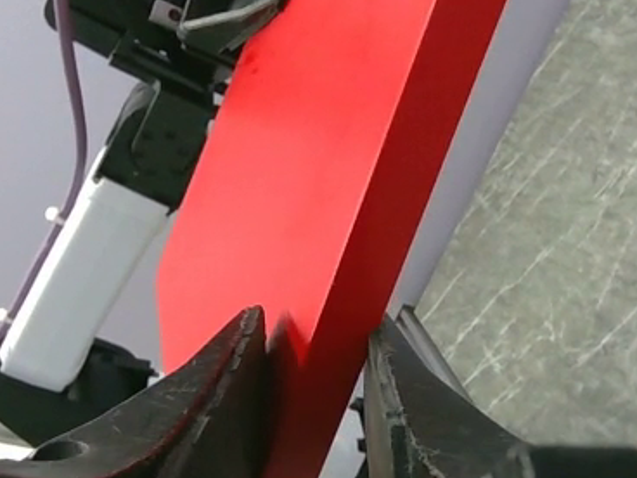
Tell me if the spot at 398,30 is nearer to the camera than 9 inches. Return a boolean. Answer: true
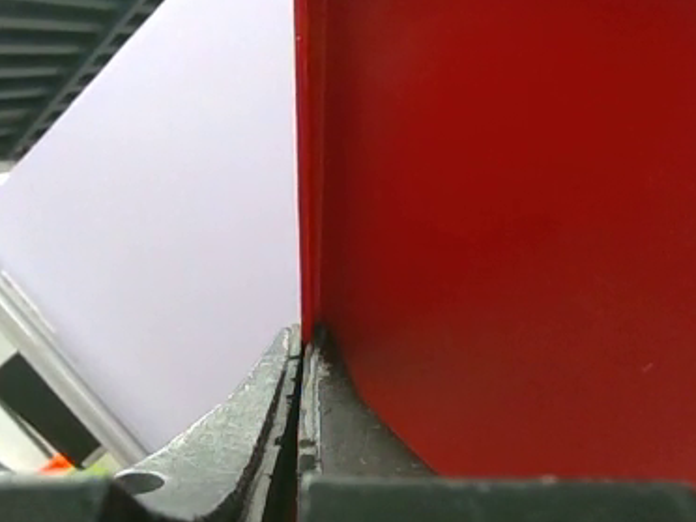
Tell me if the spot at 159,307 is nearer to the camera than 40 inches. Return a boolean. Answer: true
